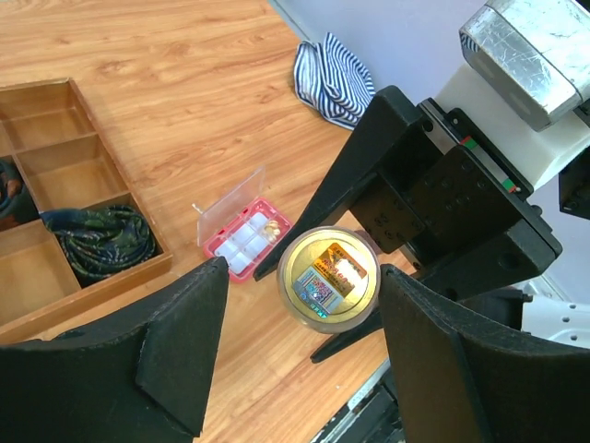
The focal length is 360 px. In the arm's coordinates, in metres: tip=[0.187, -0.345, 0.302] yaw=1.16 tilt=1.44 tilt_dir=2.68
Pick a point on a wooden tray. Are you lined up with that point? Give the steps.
Wooden tray: at (35, 293)
Spot straight below the gripper: (298, 269)
Error right in the picture ≈ -0.176 m
Error up in the picture ≈ 0.062 m (measured parallel to the ground, though from here the point appears below the landing spot)
Picture right, in the arm's axes = (cos(yaw), sin(yaw)) = (cos(1.16), sin(1.16)) = (0.399, 0.917)
Picture up, in the arm's axes = (-sin(yaw), cos(yaw)) = (-0.917, 0.399)
Move = error right * picture right + error up * picture up = -0.176 * (0.399, 0.917) + 0.062 * (-0.917, 0.399) = (-0.127, -0.137) m
New position = tip + move = (0.187, -0.345) + (-0.127, -0.137) = (0.060, -0.482) m
Distance to move = sqrt((-0.127)^2 + (-0.137)^2) = 0.187 m
Lined up (within 0.02 m)? 0.187 >= 0.02, so no
